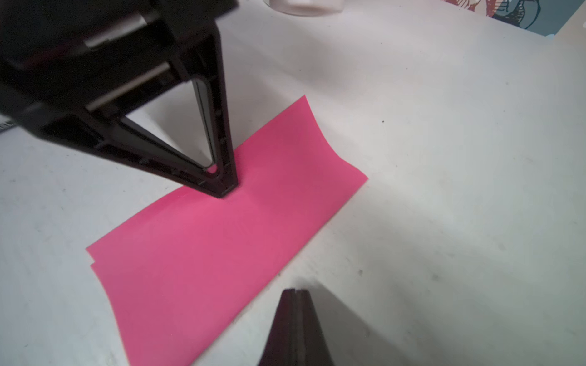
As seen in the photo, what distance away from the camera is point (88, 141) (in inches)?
2.55

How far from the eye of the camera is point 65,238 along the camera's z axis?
11.4 centimetres

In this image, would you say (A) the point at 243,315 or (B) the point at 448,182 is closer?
(A) the point at 243,315

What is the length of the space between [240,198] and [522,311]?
162 mm

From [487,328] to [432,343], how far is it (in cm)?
3.1

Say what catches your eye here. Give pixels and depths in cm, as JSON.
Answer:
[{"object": "folded pink paper", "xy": [220, 254], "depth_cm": 11.3}]

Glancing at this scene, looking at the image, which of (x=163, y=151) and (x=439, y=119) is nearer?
(x=163, y=151)

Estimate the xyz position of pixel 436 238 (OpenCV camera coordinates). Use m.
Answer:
(0.087, 0.031, 0.126)

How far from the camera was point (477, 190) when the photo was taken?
0.483 ft

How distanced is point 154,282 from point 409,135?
0.194 meters

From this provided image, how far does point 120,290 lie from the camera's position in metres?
0.103

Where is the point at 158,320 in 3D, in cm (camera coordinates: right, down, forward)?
(-6.2, 5.9, 9.8)

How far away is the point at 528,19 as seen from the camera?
1.073 ft

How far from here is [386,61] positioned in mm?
232

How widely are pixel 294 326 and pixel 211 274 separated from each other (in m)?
0.055

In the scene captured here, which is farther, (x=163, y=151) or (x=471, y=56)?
(x=471, y=56)

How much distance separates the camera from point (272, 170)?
0.466 feet

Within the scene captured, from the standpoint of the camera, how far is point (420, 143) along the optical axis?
167 mm
